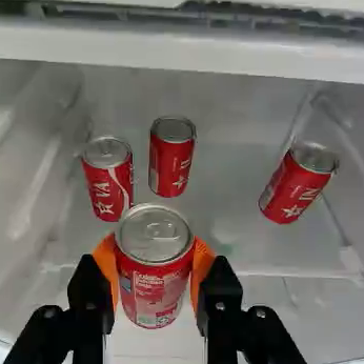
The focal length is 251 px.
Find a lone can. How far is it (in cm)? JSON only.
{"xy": [295, 187], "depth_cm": 29.1}
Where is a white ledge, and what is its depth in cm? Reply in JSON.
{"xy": [179, 61], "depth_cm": 12.2}
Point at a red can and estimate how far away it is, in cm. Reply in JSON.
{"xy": [155, 283], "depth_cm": 16.5}
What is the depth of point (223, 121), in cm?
44.3
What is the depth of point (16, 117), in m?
0.219
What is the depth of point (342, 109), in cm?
34.6
